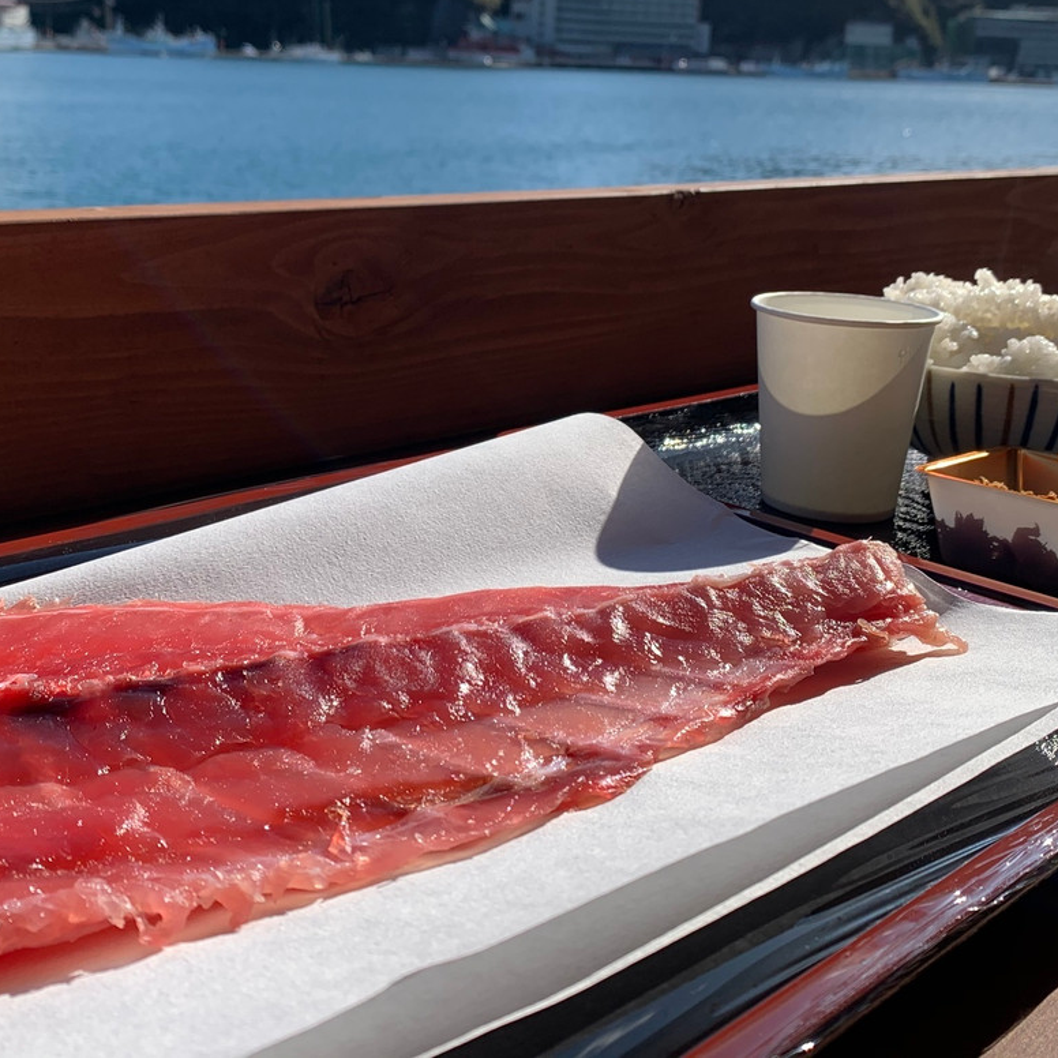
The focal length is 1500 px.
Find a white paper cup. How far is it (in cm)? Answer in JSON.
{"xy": [839, 400], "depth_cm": 53.4}
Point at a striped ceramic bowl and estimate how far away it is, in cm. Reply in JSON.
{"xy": [1024, 412], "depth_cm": 57.9}
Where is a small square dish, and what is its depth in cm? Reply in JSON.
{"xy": [1050, 518], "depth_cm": 48.2}
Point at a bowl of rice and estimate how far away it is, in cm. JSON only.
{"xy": [1024, 367], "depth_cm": 57.9}
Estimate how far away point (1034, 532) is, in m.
0.486
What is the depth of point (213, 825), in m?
0.351
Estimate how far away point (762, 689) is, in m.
0.408
